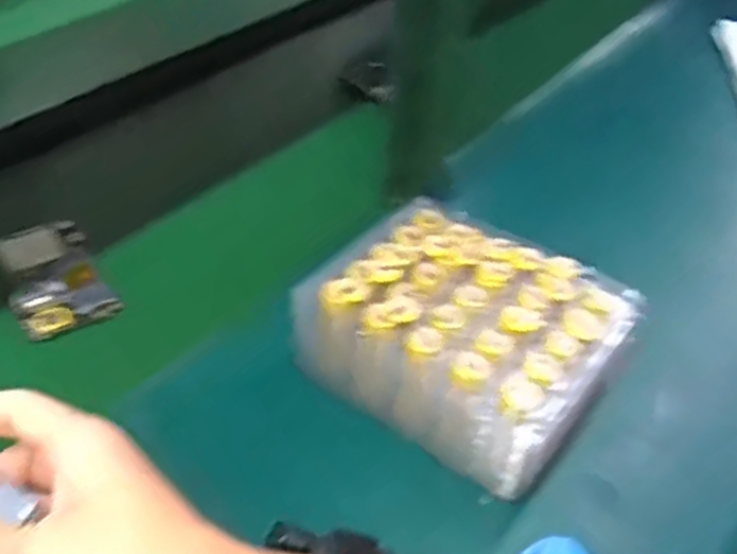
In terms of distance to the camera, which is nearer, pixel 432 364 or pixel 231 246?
pixel 432 364

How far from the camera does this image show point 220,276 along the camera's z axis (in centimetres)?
69.7

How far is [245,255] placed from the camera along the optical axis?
698mm

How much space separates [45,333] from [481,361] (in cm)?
30.9

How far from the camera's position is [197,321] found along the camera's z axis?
2.269ft

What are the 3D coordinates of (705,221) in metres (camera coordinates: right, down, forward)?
(0.278, -0.046, 0.670)

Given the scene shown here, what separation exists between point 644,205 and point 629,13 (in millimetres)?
941

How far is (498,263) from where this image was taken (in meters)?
0.518

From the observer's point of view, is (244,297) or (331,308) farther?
(244,297)

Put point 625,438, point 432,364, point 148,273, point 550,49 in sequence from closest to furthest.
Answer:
point 432,364 < point 625,438 < point 148,273 < point 550,49

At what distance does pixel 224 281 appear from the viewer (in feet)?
2.286

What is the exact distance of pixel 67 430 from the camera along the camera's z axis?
328 millimetres

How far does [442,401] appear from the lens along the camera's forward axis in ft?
1.517

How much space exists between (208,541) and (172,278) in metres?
0.422

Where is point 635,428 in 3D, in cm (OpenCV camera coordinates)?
(18.4, 10.4, 55.4)

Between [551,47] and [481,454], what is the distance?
1289 mm

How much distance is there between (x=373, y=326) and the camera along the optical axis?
47.5 cm

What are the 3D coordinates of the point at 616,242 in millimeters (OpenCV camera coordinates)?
(202, -28, 659)

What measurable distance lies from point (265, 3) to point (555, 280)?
0.617 meters

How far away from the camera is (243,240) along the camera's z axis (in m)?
0.699

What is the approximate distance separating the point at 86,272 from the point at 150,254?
9.2 cm

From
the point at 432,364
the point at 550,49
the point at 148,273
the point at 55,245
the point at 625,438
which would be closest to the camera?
the point at 432,364

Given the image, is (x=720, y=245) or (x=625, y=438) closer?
(x=625, y=438)
